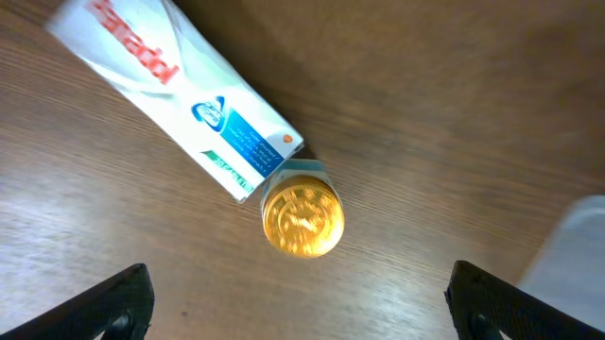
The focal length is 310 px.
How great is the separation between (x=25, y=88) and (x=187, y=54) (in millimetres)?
107

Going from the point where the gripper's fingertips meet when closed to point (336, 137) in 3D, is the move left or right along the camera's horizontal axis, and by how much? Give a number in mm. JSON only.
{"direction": "right", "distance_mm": 21}

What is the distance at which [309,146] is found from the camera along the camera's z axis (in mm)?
189

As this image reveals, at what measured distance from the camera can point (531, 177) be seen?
0.204m

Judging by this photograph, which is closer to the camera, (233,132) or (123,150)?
(233,132)

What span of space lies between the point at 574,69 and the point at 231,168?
215 mm

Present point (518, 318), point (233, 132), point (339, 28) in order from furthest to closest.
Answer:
1. point (339, 28)
2. point (233, 132)
3. point (518, 318)

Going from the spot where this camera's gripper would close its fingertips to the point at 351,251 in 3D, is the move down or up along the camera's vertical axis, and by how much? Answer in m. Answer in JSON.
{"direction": "down", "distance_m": 0.022}

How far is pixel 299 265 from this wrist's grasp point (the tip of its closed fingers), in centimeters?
12.0

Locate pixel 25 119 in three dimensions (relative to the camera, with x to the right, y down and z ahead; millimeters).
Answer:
(-161, -30, 175)

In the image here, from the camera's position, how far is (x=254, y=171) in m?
0.158

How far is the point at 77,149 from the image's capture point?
0.181m

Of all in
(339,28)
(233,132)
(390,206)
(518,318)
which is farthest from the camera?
(390,206)

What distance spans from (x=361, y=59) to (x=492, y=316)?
0.145m

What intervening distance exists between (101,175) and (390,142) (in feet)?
0.588

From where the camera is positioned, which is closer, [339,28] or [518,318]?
[518,318]

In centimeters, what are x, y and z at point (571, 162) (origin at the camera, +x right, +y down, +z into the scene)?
(17.9, -0.5, 20.3)

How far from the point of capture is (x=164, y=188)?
0.626 ft

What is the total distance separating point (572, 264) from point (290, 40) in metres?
0.256

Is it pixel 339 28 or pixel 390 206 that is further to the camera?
pixel 390 206

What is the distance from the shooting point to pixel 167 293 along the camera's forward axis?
0.210 m

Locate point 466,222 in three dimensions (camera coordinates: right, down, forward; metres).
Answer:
(0.111, 0.035, 0.210)

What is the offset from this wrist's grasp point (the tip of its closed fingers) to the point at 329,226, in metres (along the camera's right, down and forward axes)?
(0.013, -0.007, 0.051)

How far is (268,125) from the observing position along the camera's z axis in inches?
6.07

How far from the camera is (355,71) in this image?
0.180 meters

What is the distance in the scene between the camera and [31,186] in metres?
0.185

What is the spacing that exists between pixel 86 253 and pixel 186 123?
12.4 cm
